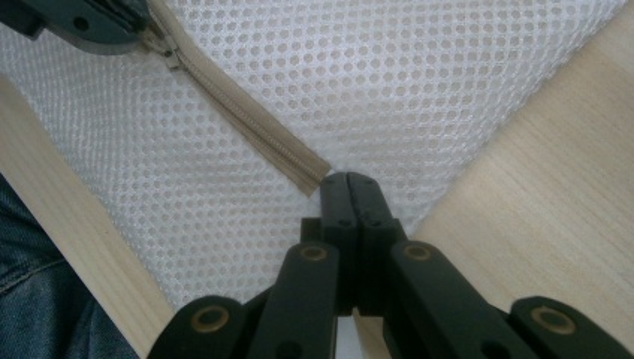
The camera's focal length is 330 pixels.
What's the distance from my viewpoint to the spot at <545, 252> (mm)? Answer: About 106 millimeters
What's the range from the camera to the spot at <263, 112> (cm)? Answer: About 11.4 centimeters
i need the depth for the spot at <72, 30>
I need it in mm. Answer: About 80 millimeters
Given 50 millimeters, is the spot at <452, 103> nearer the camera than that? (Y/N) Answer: N
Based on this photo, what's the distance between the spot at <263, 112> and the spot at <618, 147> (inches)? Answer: About 4.6 inches
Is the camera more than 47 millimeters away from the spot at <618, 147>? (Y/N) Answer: Y
